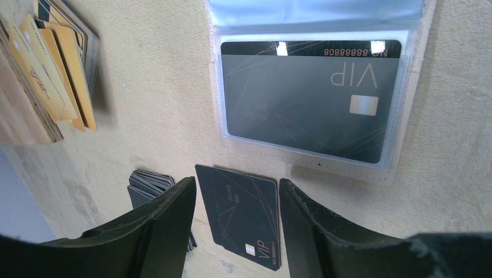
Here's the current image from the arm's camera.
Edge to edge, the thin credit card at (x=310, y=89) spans 5.4 cm.
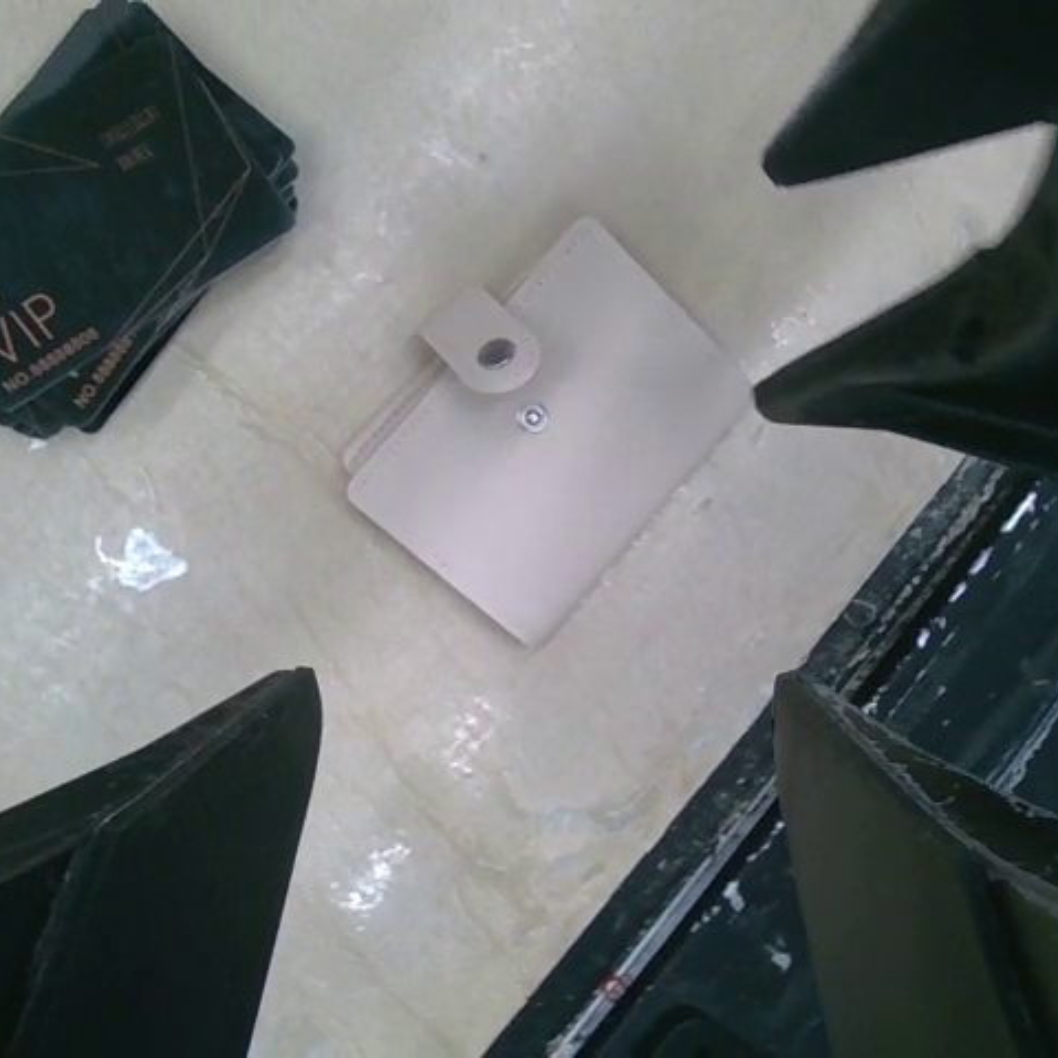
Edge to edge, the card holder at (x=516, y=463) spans 11.0 cm.
